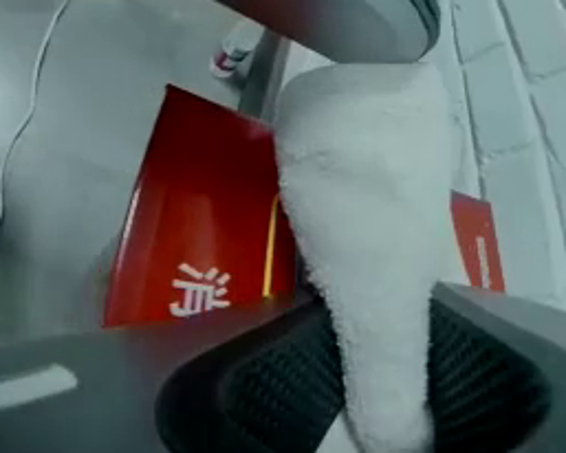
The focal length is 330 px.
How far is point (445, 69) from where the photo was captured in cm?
30.4

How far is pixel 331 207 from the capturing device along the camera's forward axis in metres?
0.094

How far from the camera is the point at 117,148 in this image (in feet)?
2.076

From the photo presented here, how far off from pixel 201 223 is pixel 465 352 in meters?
0.083

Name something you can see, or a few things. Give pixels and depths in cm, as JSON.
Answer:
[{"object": "box", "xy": [192, 231], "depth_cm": 10.8}, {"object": "white cloth", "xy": [368, 210], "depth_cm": 9.4}]

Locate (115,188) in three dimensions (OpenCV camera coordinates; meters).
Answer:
(-0.305, -0.056, 0.622)

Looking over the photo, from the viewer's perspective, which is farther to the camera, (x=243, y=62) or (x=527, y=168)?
(x=243, y=62)

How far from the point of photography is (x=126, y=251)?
0.101 m

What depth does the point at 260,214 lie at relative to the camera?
118mm

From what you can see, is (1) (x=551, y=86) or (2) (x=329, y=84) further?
(1) (x=551, y=86)

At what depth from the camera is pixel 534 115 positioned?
211 mm

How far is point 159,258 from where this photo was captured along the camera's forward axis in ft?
0.338

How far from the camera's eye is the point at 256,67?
28.87 inches

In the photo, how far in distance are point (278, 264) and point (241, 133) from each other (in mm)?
48

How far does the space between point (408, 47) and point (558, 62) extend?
0.244 metres

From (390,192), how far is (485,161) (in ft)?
0.718

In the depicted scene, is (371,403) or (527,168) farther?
(527,168)

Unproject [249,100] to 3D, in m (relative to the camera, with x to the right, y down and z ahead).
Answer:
(-0.082, -0.269, 0.712)
